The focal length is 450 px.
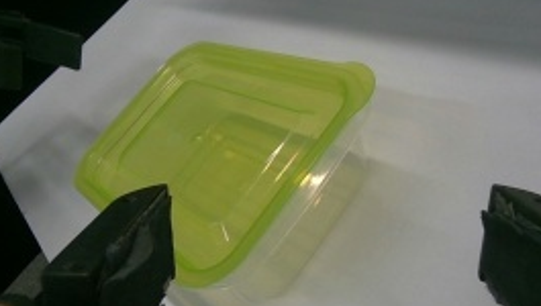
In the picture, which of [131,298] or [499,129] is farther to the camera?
[499,129]

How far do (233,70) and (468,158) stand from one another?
4.91 inches

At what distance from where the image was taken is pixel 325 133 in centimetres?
16.9

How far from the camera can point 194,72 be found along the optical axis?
0.857ft

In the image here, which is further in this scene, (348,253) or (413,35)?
(413,35)

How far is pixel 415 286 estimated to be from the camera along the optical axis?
0.553ft

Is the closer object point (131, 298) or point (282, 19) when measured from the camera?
point (131, 298)

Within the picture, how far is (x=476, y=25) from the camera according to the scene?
23.6 centimetres

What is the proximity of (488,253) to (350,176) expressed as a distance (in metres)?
0.13

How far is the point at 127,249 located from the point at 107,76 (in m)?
0.40

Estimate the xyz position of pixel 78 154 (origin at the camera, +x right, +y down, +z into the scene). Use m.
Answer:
(-0.159, 0.001, 0.377)

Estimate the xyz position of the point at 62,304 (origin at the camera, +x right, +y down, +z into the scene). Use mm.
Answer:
(-30, 22, 65)

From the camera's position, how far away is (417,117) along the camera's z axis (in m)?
0.22

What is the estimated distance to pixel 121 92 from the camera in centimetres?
40.6

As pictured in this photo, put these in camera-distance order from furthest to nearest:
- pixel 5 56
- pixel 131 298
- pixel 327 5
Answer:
pixel 327 5, pixel 5 56, pixel 131 298

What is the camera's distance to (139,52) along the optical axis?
0.44m

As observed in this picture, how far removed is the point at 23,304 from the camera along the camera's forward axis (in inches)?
2.56

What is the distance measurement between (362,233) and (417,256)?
0.03m

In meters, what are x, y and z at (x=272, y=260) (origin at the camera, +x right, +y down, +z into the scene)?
(0.001, 0.052, 0.211)

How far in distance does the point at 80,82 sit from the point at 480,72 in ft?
1.27

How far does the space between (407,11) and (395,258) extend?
162mm

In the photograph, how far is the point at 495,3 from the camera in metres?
0.24

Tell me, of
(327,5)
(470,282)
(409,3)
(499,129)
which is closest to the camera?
(470,282)
